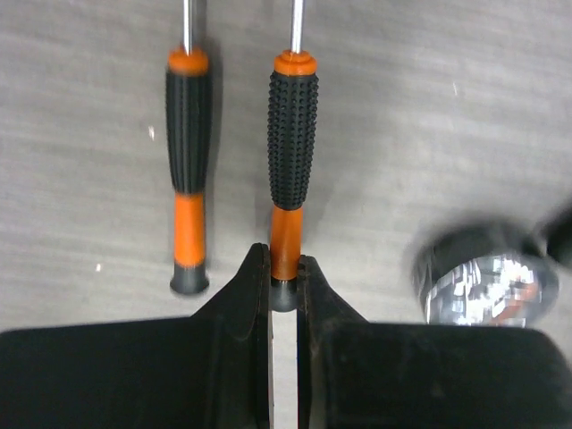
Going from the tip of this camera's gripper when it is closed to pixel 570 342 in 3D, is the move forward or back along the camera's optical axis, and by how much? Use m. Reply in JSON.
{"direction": "forward", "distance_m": 0.052}

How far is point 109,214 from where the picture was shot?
151 mm

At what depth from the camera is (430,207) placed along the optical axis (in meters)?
0.147

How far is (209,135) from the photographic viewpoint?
4.90 inches

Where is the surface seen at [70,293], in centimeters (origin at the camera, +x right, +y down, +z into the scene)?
(-10.0, 3.7, 18.0)

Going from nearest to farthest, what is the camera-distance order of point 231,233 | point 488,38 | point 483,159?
point 488,38
point 483,159
point 231,233

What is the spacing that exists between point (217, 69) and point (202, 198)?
0.144 ft

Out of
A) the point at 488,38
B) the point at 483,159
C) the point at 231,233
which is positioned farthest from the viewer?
the point at 231,233

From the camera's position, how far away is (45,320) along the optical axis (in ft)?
0.631

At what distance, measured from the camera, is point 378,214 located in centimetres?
15.0

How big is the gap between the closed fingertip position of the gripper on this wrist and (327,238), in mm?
20

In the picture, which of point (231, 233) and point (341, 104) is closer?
point (341, 104)

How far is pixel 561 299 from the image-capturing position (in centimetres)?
18.0

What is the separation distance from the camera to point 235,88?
12.0cm

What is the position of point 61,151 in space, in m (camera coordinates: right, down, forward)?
(-0.077, -0.022, 0.134)

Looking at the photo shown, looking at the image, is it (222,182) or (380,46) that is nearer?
(380,46)

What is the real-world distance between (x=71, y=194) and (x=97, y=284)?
50 mm

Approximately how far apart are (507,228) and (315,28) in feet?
0.354

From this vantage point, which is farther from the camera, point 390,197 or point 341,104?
point 390,197

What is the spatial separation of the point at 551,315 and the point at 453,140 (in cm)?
12.1

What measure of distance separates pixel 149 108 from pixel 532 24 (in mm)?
117

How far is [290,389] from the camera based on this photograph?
9.12 inches

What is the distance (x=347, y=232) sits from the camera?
0.155 m

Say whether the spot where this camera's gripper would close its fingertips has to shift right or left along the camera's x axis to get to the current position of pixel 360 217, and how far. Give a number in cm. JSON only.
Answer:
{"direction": "right", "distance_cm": 2.9}

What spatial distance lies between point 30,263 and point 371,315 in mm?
156

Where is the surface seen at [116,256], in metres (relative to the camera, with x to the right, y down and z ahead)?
(-0.071, 0.018, 0.165)

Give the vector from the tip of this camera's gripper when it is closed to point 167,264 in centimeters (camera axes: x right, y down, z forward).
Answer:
(-5.2, 0.3, 1.8)
